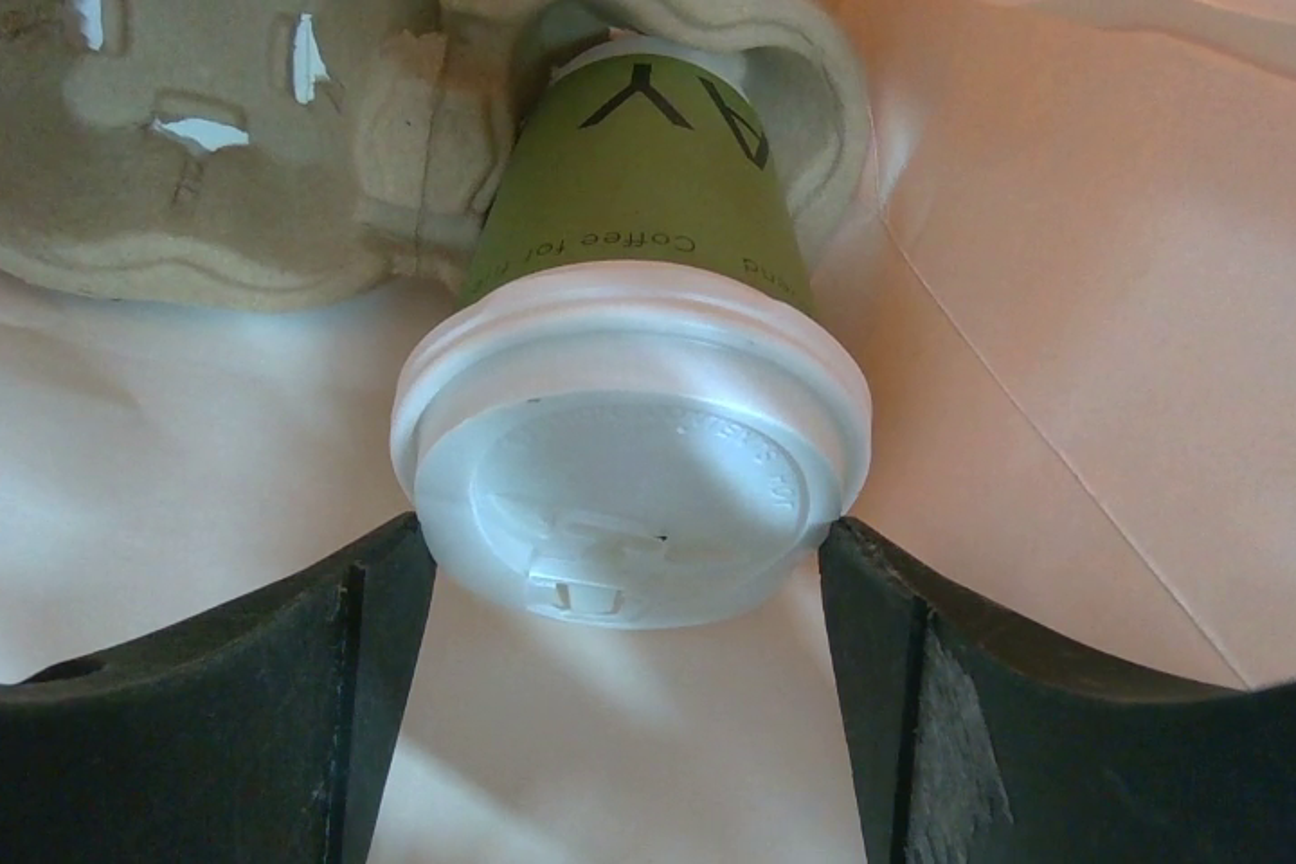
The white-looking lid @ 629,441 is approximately 80 millimetres in width.
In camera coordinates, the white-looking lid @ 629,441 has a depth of 122 millimetres.
